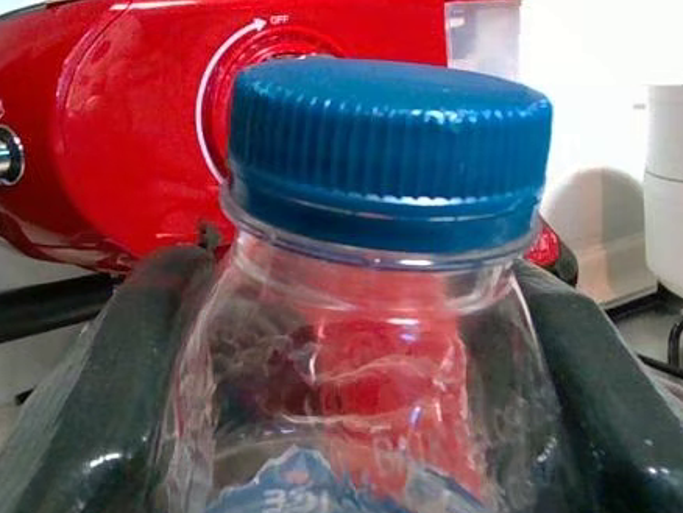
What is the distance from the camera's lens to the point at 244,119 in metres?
0.06

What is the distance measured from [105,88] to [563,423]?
0.606 feet

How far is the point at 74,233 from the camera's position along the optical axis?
214mm

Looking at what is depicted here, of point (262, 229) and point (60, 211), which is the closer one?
point (262, 229)

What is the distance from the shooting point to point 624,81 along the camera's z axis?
643 millimetres

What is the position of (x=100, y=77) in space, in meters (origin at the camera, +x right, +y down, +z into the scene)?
(-0.080, -0.060, 0.203)

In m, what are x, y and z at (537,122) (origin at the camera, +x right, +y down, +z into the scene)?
(0.019, -0.013, 0.062)

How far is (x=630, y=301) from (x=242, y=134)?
0.58 m

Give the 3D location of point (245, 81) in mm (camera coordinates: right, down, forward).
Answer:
(-10, -18, 64)

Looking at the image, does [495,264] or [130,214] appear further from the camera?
[130,214]

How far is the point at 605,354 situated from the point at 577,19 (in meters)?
0.60

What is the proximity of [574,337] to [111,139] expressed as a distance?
0.17 m

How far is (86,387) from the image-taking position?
62mm

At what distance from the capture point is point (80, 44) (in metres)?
0.20

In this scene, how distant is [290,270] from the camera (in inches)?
2.57

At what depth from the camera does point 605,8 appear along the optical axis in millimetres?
612

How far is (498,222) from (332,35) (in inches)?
7.77

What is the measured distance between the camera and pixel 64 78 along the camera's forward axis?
199 millimetres

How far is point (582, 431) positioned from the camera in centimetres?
6.5

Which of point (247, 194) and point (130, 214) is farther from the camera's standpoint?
point (130, 214)
